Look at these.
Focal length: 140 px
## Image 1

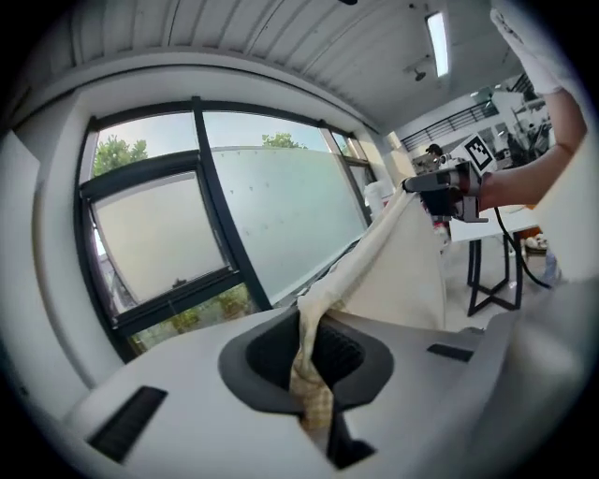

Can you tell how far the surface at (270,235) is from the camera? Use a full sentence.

The distance between the camera and the surface at (270,235) comes out to 1043 mm.

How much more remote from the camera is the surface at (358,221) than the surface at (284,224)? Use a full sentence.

How much farther the surface at (358,221) is than the surface at (284,224) from the camera: 665 mm.

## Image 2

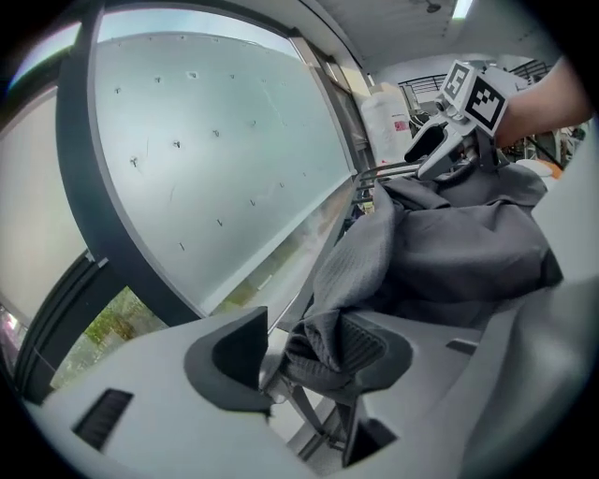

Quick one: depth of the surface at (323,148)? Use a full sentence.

The camera sees the surface at (323,148) at a depth of 948 mm.

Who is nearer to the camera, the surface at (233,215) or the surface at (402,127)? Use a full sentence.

From the camera's viewpoint, the closer of the surface at (233,215) and the surface at (402,127) is the surface at (233,215).

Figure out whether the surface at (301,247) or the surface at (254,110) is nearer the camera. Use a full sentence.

Of the two, the surface at (254,110) and the surface at (301,247), the one nearest the camera is the surface at (254,110).

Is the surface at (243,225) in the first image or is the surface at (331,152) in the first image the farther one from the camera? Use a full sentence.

In terms of distance to the camera, between the surface at (243,225) in the first image and the surface at (331,152) in the first image the larger belongs to the surface at (331,152) in the first image.

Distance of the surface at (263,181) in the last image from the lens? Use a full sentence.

The distance between the camera and the surface at (263,181) in the last image comes out to 580 mm.

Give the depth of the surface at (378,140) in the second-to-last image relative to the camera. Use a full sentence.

From the lens, the surface at (378,140) in the second-to-last image is about 2399 mm away.

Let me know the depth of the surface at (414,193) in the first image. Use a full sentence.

The surface at (414,193) in the first image lies at roughly 213 mm from the camera.

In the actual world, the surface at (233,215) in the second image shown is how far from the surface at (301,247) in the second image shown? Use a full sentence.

Between the surface at (233,215) in the second image shown and the surface at (301,247) in the second image shown, the distance is 540 mm.

